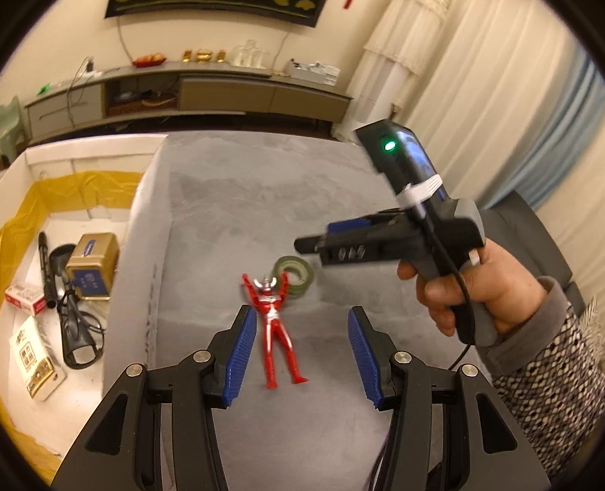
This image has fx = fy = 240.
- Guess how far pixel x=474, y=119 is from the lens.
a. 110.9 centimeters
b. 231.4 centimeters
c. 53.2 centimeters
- a
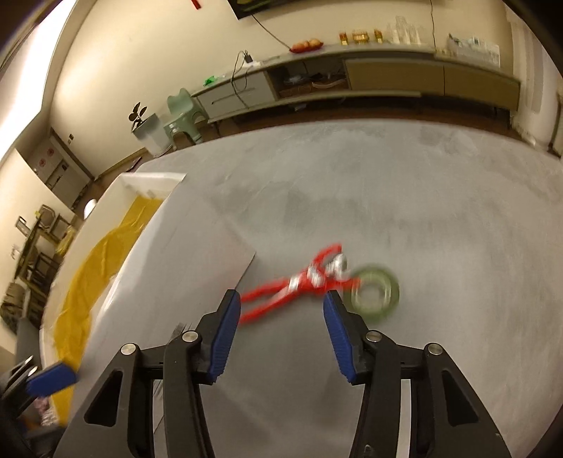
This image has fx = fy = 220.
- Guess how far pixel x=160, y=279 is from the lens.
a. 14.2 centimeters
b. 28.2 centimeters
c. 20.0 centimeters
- a
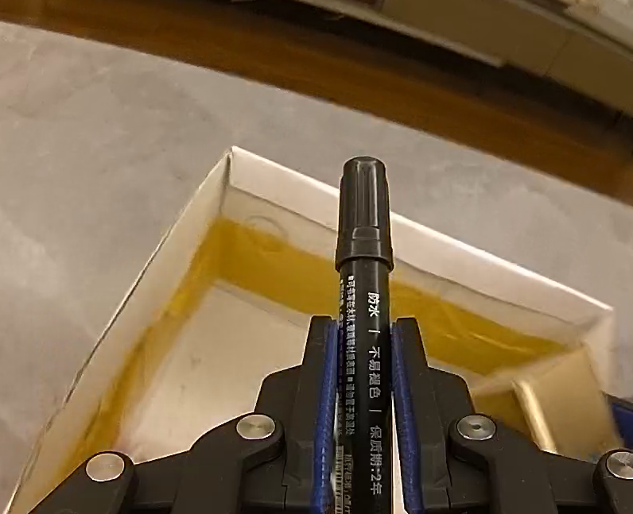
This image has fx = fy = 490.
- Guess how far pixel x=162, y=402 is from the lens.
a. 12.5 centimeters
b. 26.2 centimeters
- b
